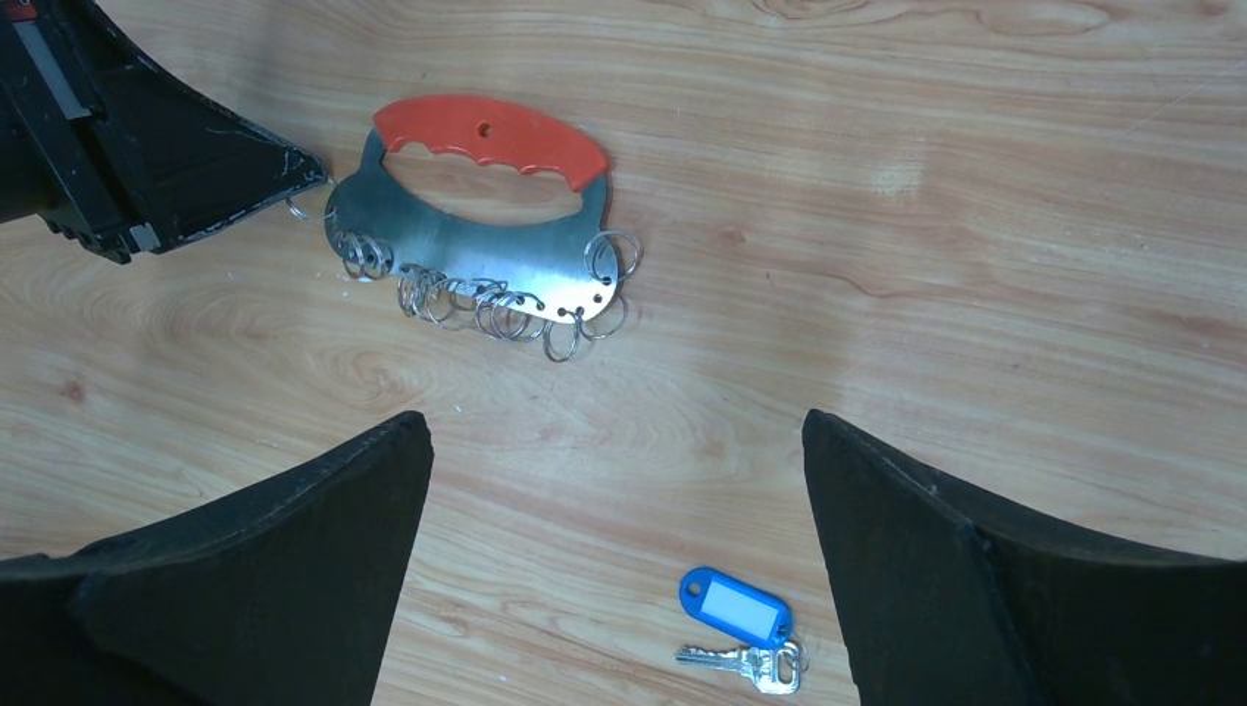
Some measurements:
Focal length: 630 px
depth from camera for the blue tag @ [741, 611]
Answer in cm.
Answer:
approx. 26.4 cm
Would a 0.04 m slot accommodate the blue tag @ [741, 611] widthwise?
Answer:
yes
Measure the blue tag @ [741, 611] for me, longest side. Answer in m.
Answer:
approx. 0.049 m
